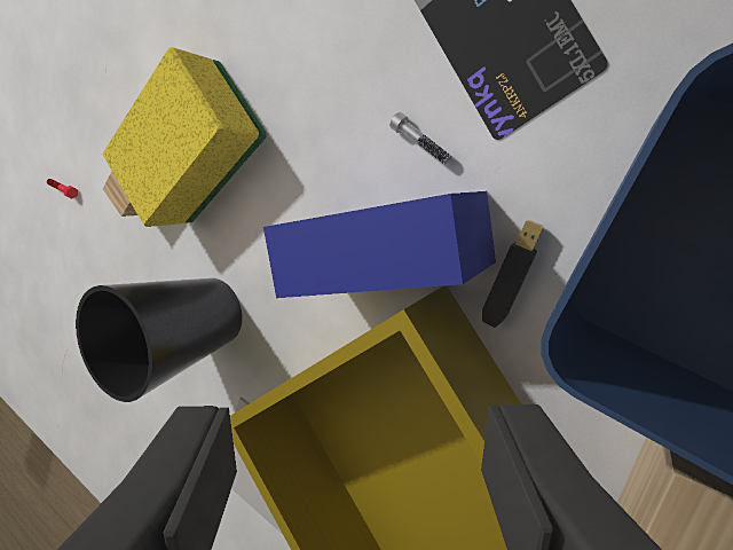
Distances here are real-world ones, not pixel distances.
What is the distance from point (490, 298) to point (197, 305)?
0.175 meters

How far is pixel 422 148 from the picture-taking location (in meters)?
0.235

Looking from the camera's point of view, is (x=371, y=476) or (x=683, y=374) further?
(x=371, y=476)

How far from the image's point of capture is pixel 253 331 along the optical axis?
31.5cm

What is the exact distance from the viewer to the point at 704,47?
17.5 cm

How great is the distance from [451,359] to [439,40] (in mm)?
151

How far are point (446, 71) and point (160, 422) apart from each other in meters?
0.346

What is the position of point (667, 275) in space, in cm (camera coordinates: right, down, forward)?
(12.6, 0.0, 19.2)

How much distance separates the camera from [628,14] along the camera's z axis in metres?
0.185

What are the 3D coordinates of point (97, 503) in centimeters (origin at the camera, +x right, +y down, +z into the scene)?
(-119.5, 101.6, 203.6)

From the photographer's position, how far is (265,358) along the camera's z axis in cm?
31.4

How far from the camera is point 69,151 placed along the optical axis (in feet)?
1.241

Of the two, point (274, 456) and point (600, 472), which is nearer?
point (600, 472)

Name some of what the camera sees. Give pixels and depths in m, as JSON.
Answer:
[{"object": "bolt", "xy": [418, 138], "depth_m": 0.227}, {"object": "block", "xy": [384, 246], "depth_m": 0.192}, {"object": "sponge", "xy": [182, 139], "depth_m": 0.262}, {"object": "cup", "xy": [166, 323], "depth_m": 0.256}, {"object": "plug", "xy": [512, 275], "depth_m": 0.213}, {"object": "card", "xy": [514, 54], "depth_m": 0.206}]

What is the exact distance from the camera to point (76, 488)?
82.94 inches

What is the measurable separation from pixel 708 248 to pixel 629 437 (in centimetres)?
9.2

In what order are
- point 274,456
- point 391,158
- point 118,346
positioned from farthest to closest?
point 118,346, point 274,456, point 391,158

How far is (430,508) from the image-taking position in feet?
0.879
